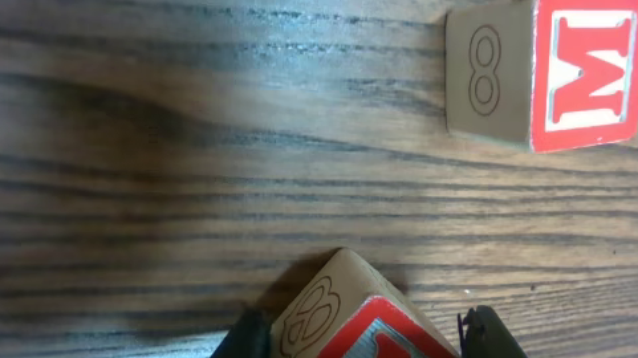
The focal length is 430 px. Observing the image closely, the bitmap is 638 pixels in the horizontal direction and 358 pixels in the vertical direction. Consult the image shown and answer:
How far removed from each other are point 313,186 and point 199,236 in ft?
0.09

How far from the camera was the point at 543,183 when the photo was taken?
122mm

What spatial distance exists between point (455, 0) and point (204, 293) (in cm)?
9.2

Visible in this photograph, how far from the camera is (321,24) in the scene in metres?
0.10

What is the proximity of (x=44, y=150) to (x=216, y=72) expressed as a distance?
0.04 m

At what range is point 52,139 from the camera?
0.09 m

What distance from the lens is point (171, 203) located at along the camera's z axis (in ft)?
0.31

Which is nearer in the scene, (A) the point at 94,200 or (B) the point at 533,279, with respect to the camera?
(A) the point at 94,200

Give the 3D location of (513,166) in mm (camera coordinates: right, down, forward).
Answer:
(56, -4, 118)

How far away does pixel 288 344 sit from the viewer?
0.09 metres

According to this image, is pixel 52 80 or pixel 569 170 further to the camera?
pixel 569 170

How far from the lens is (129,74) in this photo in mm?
87

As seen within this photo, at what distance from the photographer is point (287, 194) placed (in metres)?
0.10

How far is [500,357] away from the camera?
0.230 ft

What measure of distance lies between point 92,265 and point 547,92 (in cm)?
9.8

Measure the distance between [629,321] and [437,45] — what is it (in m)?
0.13

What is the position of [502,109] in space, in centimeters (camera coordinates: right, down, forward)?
(3.8, -1.5, 8.7)

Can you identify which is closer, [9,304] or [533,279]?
[9,304]

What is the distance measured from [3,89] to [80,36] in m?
0.02

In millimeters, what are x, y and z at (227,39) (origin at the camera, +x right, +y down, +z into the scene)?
(-18, -29, 91)

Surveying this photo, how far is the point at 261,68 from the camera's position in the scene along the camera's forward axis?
94 millimetres
